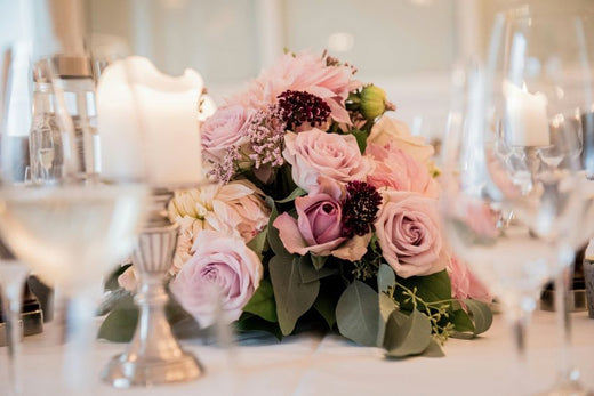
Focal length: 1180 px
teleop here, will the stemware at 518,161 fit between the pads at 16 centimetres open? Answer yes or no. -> yes
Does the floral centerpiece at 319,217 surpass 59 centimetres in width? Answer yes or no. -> no
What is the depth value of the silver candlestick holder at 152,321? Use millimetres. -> 634 millimetres
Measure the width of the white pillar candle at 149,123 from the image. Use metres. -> 0.07 metres
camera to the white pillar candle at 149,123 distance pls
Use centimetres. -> 79 centimetres
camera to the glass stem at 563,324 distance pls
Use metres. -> 0.71 metres
